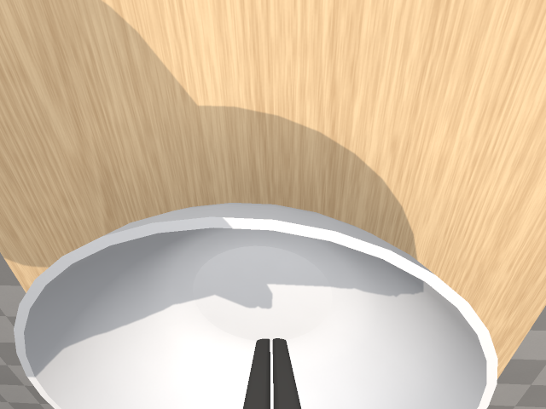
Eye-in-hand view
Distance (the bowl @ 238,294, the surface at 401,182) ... 8.7 centimeters
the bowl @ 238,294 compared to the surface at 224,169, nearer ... the surface at 224,169
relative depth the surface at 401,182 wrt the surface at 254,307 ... -3.7 centimeters
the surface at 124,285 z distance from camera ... 13.2 centimeters
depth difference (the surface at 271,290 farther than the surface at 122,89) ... 4.2 centimeters
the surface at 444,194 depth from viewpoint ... 12.1 centimeters
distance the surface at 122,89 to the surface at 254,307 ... 10.9 centimeters
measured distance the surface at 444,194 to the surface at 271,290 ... 8.3 centimeters
